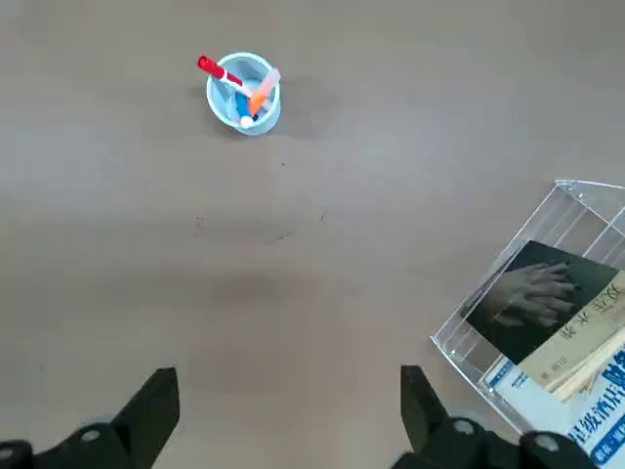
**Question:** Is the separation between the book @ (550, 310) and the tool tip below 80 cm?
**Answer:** Yes

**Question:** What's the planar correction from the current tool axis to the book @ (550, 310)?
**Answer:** Right by 30.4 cm and down by 7.5 cm

